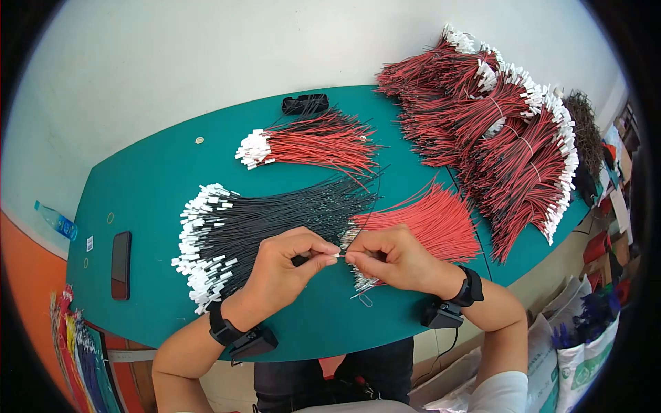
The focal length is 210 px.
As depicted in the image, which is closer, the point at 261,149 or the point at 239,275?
the point at 239,275

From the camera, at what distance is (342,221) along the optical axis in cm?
32.8

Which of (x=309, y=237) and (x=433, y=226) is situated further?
(x=433, y=226)

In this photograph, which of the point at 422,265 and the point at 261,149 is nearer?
the point at 422,265

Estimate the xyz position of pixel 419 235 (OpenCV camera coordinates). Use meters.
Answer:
(0.149, 0.053, 0.302)

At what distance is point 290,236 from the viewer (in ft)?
0.739

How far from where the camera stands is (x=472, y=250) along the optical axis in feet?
0.966

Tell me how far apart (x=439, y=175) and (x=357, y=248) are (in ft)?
0.863

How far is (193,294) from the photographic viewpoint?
10.00 inches

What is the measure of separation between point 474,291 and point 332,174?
30.4 centimetres

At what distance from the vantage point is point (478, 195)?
33.9cm

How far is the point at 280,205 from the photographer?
33.6cm

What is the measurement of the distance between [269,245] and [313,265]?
0.057 metres

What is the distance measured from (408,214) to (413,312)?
0.521 ft

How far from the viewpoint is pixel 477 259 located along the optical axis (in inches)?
11.45

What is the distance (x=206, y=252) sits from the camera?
28.8 centimetres

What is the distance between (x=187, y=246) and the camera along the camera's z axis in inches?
11.54

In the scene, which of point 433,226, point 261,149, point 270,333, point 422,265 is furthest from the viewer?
point 261,149

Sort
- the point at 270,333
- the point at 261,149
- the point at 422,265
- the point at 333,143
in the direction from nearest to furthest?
the point at 422,265, the point at 270,333, the point at 261,149, the point at 333,143

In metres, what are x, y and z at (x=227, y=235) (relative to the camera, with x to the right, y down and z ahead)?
(-0.150, 0.055, 0.307)

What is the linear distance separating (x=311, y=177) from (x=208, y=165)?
22.6cm

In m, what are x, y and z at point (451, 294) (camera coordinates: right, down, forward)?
(0.159, 0.116, 0.208)

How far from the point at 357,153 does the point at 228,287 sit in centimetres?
32.5
